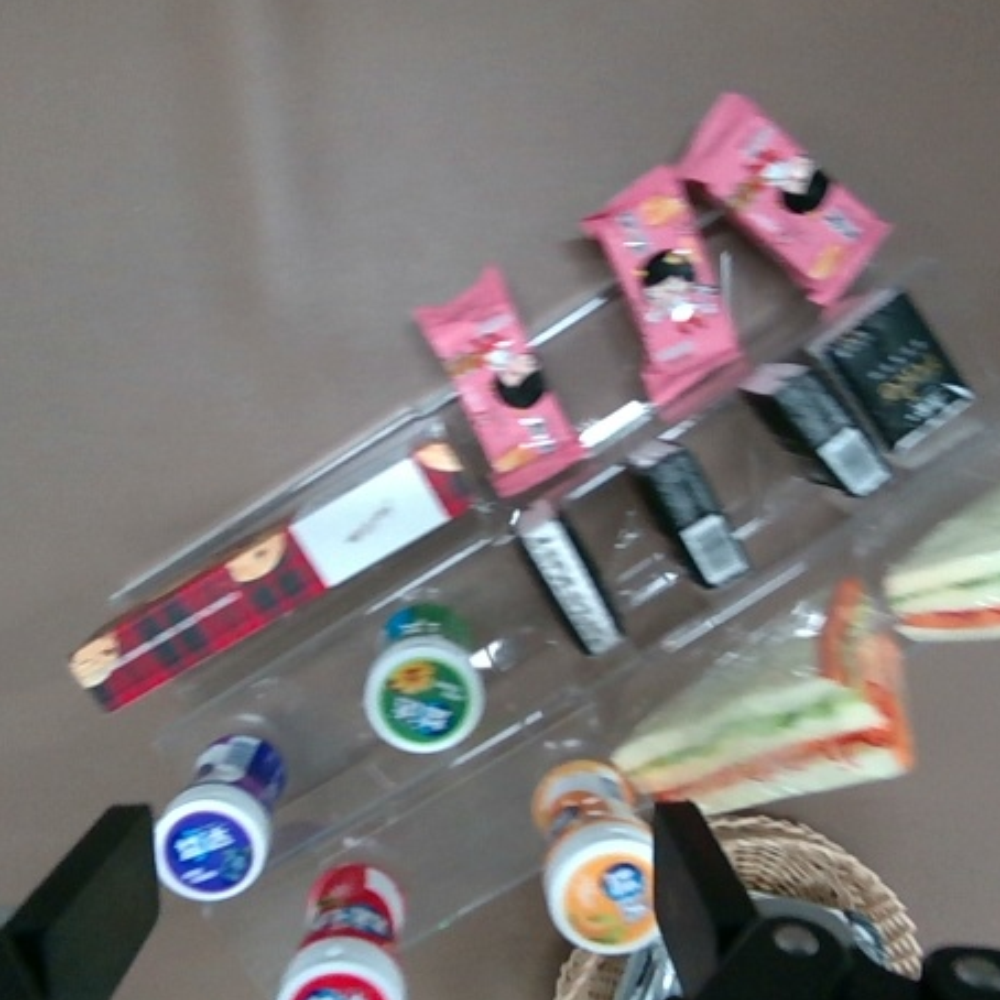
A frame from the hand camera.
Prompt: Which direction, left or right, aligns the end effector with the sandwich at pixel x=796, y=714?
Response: right

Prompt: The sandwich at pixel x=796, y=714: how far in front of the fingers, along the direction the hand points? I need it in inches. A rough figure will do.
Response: 7

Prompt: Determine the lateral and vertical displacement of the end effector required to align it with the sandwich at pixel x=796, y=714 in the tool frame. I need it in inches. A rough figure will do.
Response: right 6, down 2

